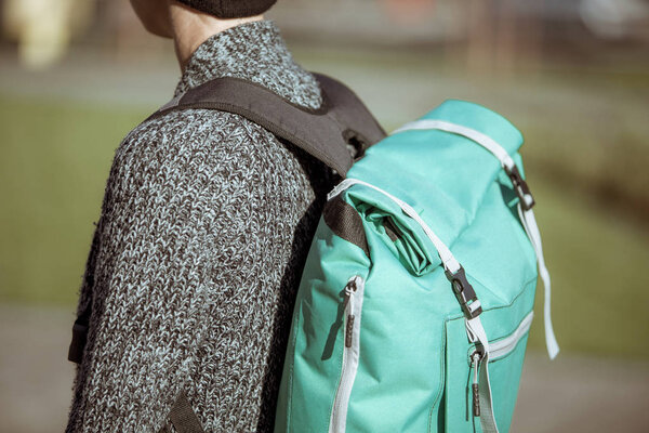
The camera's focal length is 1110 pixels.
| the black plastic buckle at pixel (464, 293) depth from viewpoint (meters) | 1.256 |
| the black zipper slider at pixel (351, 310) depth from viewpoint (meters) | 1.199 |
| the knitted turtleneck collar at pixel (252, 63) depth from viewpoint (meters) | 1.351 |
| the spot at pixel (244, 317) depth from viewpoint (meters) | 1.269 |
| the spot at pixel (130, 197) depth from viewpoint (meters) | 1.206 |
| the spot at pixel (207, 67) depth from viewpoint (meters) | 1.352 |
